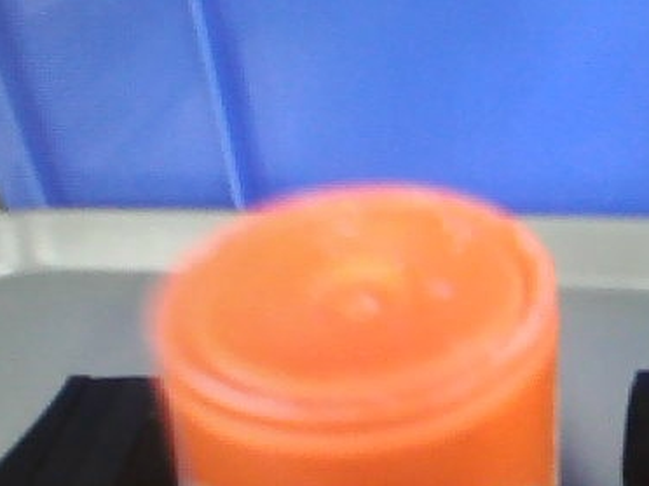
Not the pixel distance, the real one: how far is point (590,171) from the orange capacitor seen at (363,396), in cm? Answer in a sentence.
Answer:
Taking depth into account, point (590,171) and the orange capacitor seen at (363,396) are 16.7 centimetres apart.
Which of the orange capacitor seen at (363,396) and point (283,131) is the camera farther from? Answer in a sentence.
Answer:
Looking at the orange capacitor seen at (363,396) and point (283,131), the one further back is point (283,131).
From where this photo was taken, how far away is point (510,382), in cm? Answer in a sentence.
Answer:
Relative to the camera, point (510,382) sits at a depth of 8.5 centimetres.
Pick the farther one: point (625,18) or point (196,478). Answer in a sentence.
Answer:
In this photo, of point (625,18) and point (196,478), the more distant one is point (625,18).
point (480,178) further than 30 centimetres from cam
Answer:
No
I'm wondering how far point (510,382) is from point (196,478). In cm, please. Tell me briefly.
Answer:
The Euclidean distance from point (196,478) to point (510,382) measures 3.6 centimetres.
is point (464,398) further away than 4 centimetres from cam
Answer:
Yes
